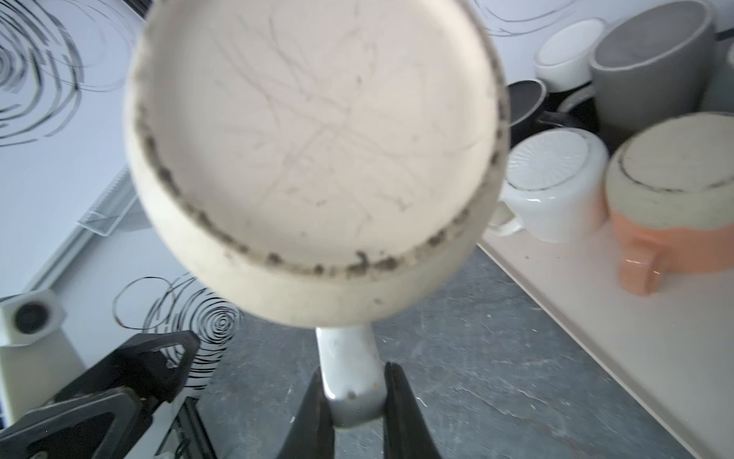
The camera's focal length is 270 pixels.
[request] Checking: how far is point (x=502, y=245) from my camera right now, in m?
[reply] Around 0.350m.
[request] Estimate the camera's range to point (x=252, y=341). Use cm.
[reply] Depth: 62.6cm.
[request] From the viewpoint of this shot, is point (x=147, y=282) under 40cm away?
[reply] no
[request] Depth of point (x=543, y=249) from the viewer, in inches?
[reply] Around 12.4in.
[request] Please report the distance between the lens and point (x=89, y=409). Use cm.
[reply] Its depth is about 16.0cm.
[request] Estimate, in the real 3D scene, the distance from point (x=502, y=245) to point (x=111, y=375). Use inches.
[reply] The distance is about 16.8in.
